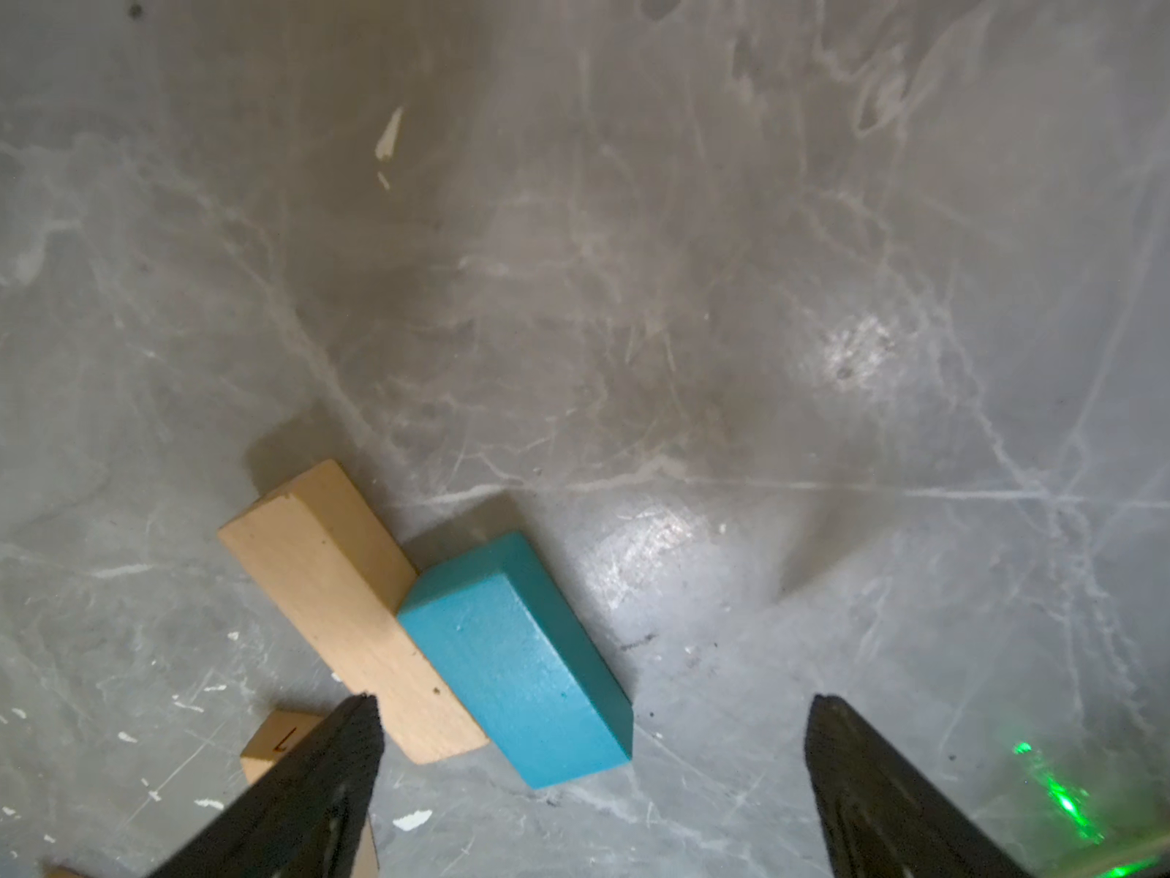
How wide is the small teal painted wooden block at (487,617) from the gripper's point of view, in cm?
3
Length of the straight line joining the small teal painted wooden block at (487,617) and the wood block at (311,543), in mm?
41
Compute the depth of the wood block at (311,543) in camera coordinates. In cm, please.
11
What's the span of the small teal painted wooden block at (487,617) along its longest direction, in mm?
62
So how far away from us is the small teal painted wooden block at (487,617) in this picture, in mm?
110
